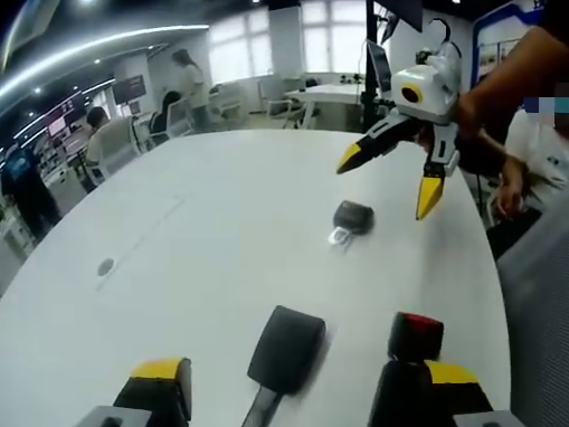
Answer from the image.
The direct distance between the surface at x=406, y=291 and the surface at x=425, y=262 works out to 6.1 cm.
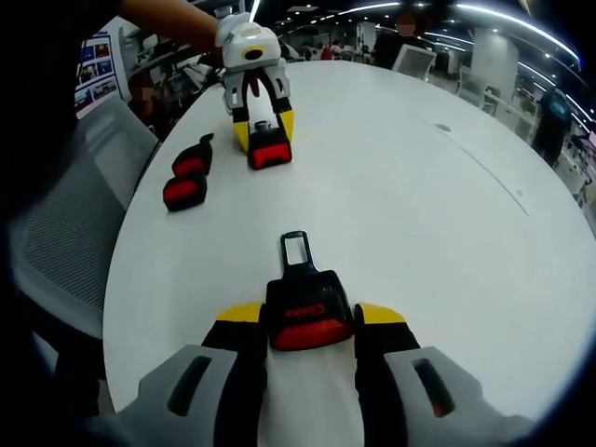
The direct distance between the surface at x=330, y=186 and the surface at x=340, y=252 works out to 8.0 cm.
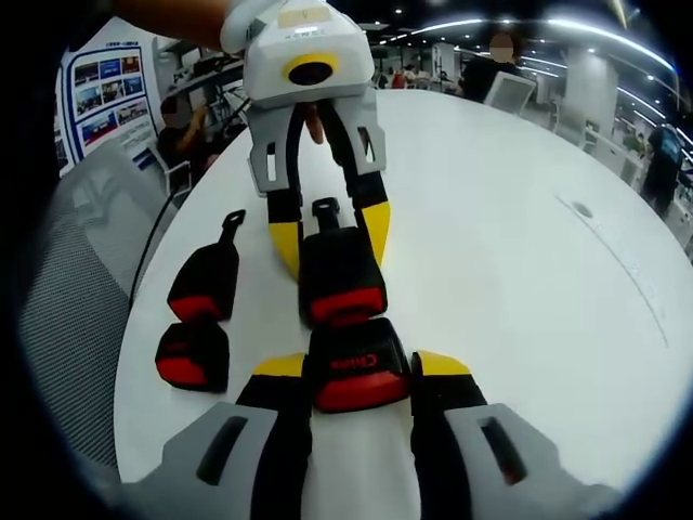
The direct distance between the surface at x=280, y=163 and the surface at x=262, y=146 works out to 1.9 cm.
